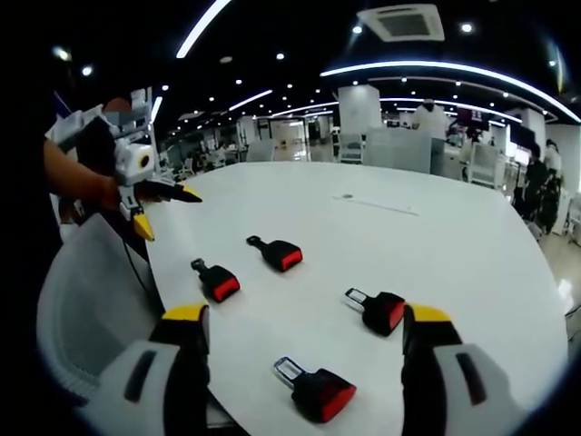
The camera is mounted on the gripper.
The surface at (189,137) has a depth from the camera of 17.7 ft.
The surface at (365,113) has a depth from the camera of 14.1 ft.
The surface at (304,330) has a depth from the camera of 0.7 ft.
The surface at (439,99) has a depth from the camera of 12.3 ft.
